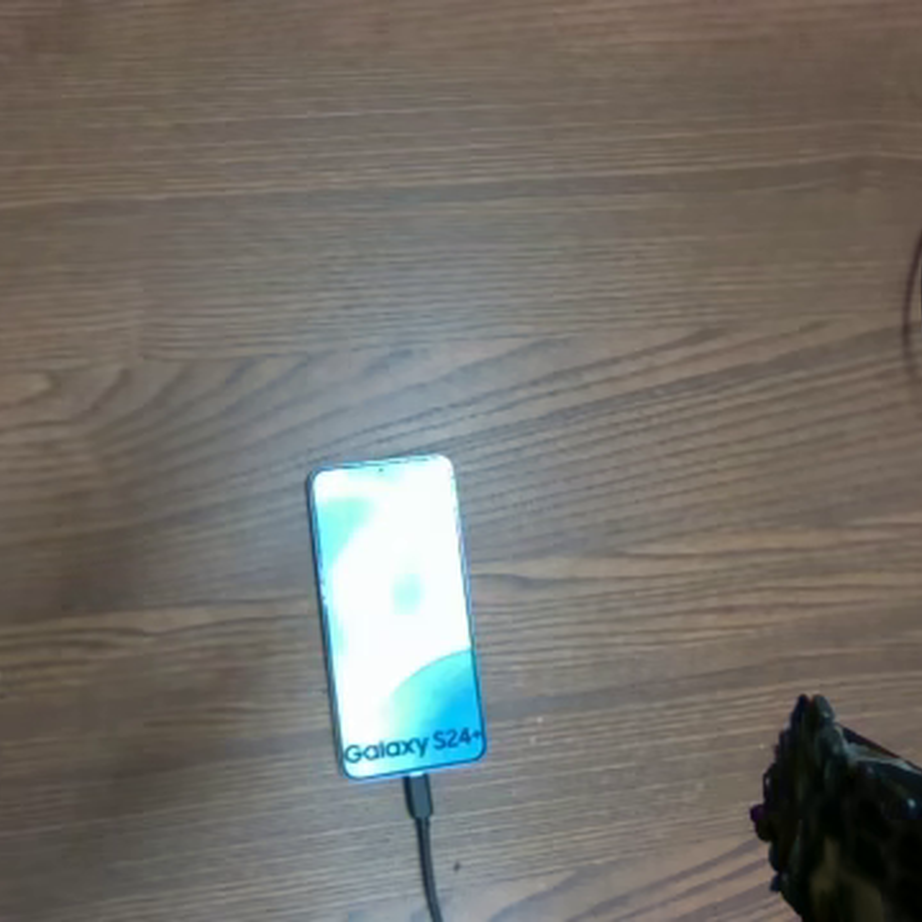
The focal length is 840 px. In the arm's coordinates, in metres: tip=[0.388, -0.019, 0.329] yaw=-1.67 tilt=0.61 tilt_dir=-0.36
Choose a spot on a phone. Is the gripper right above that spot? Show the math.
Phone: at (393, 577)
Where the gripper would land: (273, 616)
Offset right in the picture ≈ 0.059 m
Offset up in the picture ≈ 0.020 m
Picture right, in the arm's axes = (cos(yaw), sin(yaw)) = (cos(-1.67), sin(-1.67)) = (-0.099, -0.995)
Picture up, in the arm's axes = (-sin(yaw), cos(yaw)) = (0.995, -0.099)
Move = offset right · picture right + offset up · picture up = 0.059 · (-0.099, -0.995) + 0.020 · (0.995, -0.099) = (0.014, -0.061) m
Goal = tip + move = (0.388, -0.019) + (0.014, -0.061) = (0.402, -0.080) m
Distance to move = √(0.014² + (-0.061)²) = 0.063 m
Lined up (within 0.02 m)? 0.063 ≥ 0.02, so no
